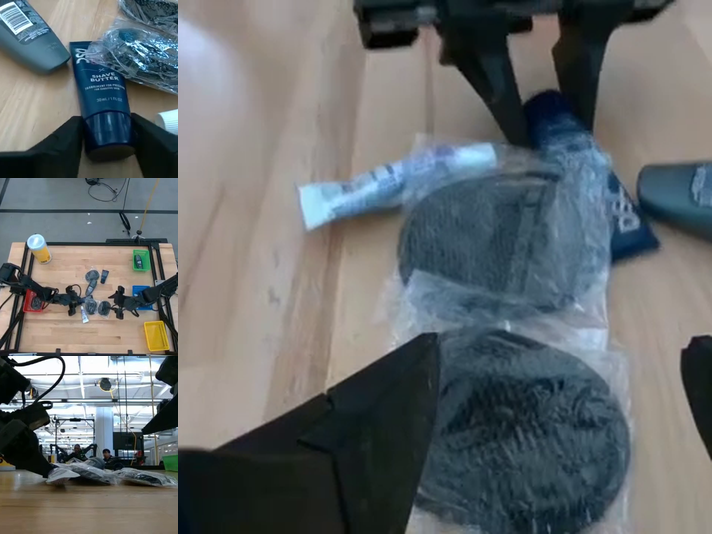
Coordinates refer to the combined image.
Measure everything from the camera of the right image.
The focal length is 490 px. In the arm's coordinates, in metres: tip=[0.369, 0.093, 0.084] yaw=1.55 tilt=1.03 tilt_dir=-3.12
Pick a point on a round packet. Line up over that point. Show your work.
Round packet: at (518, 423)
Going straight down, the gripper lands at: (556, 461)
Error right in the picture ~ -0.013 m
Error up in the picture ~ 0.014 m
Picture right, in the arm's axes = (cos(yaw), sin(yaw)) = (cos(1.55), sin(1.55)) = (0.021, 1.000)
Picture up, in the arm's axes = (-sin(yaw), cos(yaw)) = (-1.000, 0.021)
Move = error right * picture right + error up * picture up = -0.013 * (0.021, 1.000) + 0.014 * (-1.000, 0.021) = (-0.014, -0.013) m
Goal = tip + move = (0.369, 0.093) + (-0.014, -0.013) = (0.355, 0.080) m
Length of the move = sqrt((-0.014)**2 + (-0.013)**2) = 0.019 m
Already lined up (within 0.02 m)? 0.019 < 0.02, so yes
